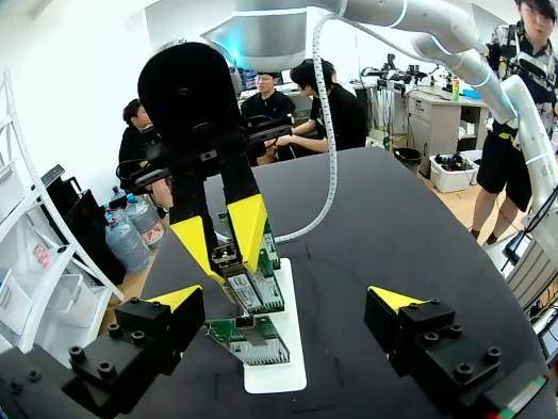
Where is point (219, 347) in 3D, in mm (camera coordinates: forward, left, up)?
(279, 88, -203)

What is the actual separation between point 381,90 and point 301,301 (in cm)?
252.0

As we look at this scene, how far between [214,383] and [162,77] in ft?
1.148

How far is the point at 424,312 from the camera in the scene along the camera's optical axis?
0.065 metres

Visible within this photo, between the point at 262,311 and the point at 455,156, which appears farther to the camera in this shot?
the point at 455,156

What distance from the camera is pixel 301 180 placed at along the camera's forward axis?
613 mm

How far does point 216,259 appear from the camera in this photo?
13.1cm

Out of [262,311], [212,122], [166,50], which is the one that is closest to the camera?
[166,50]

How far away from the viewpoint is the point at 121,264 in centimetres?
144.2

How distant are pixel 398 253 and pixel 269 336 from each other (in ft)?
0.937

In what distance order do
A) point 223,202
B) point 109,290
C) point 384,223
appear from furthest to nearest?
point 109,290 → point 223,202 → point 384,223

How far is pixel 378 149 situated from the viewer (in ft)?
2.247

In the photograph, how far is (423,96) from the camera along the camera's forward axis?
1.491 meters

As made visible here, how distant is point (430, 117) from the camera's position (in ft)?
4.708

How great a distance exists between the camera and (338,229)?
0.436 meters

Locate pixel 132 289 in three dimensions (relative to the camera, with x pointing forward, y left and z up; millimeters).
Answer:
(1342, 1098, -599)

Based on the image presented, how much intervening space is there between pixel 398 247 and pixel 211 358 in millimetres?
363

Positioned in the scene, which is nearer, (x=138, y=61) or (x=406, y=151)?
(x=406, y=151)

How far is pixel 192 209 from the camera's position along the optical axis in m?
0.159

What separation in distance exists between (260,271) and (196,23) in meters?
3.019

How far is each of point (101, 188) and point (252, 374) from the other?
7.517 feet

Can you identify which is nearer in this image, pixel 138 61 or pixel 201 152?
pixel 201 152

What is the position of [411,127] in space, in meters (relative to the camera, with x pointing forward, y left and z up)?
(1.753, -1.252, 0.776)
